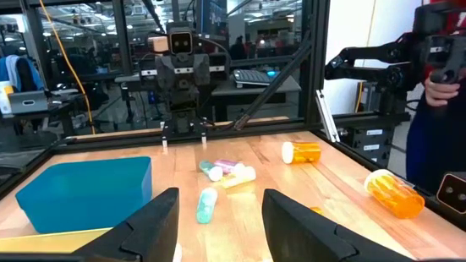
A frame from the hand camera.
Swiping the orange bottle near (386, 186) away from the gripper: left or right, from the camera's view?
Right
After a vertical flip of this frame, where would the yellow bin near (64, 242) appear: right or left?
Left
